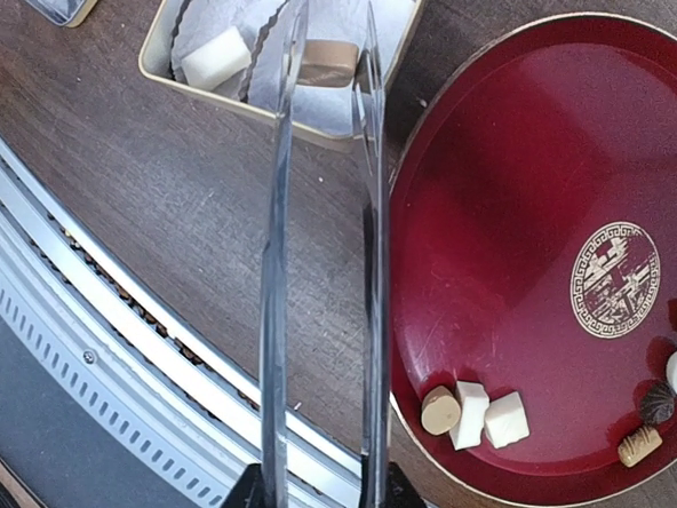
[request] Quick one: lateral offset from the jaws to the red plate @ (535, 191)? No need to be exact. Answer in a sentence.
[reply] The side offset from the fingertips to the red plate @ (535, 191) works out to 11 cm right.
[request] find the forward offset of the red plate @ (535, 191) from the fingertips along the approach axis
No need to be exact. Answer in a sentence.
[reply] Moving straight along its axis, the tool tip reaches the level of the red plate @ (535, 191) after 12 cm.
